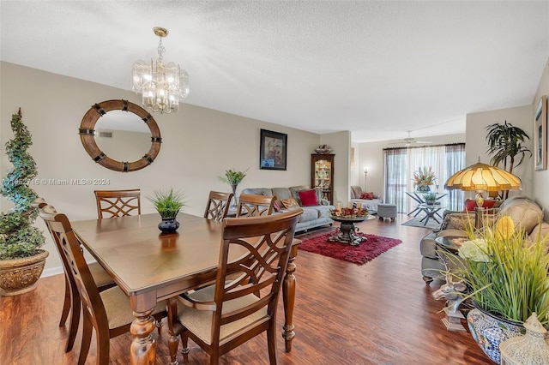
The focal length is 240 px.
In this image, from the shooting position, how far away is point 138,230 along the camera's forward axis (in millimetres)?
1906

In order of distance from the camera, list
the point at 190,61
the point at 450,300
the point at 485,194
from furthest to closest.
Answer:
the point at 485,194 > the point at 190,61 > the point at 450,300

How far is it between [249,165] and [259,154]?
1.31 ft

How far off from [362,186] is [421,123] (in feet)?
11.9

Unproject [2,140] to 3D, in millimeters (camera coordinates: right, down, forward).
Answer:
(-3006, -459, 2664)

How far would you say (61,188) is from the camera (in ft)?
9.89

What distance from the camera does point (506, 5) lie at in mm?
1728

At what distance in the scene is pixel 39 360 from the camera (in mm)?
1580

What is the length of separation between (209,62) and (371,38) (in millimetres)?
1623

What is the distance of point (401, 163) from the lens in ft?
25.4

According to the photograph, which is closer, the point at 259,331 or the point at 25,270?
the point at 259,331

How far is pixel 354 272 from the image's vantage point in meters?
3.01

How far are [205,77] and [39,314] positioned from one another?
289 cm

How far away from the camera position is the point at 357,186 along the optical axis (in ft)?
26.6

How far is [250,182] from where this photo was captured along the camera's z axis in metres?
5.24

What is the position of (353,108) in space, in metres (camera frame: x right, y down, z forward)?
(1.43, -1.33, 4.34)

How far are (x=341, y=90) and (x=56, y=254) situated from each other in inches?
170

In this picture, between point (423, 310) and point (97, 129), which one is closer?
point (423, 310)

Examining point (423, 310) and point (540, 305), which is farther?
point (423, 310)

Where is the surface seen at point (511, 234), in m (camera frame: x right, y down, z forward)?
(1.26, 0.28, 1.28)

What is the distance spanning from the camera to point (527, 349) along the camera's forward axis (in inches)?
40.1

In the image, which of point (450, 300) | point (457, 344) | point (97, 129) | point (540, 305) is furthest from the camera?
point (97, 129)

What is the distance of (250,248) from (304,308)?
1468 mm
